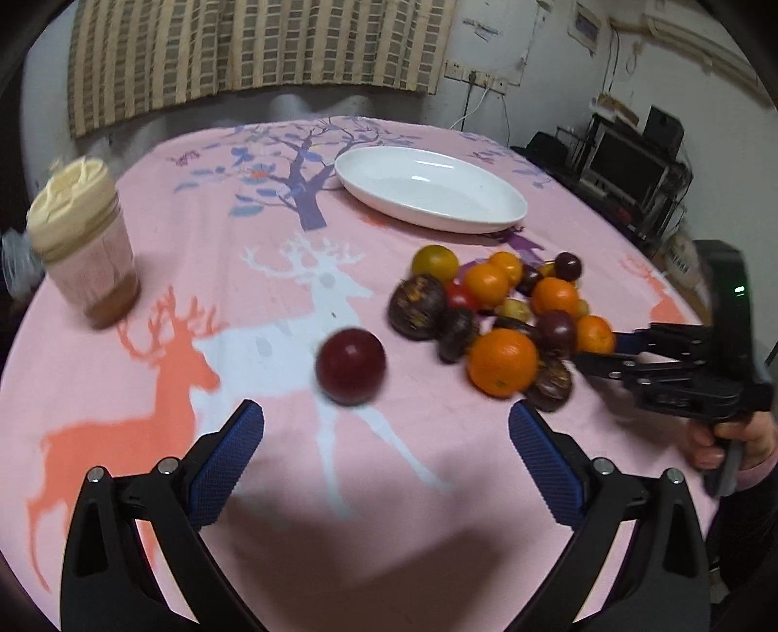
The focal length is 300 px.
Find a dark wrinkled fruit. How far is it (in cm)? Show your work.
Position in the image: (417, 306)
Edges: (406, 337), (429, 274)
Size in the image = √((429 - 406)² + (337 - 274)²) = 67 px
Physical size ≈ 4.6 cm
Depth = focal length × physical size / size in the image = 300 × 4.6 / 67 = 20.6 cm
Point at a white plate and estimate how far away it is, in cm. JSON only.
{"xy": [428, 189], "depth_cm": 38.5}
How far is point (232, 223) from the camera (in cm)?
26.9
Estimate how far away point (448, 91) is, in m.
0.984
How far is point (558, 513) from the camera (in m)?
0.061
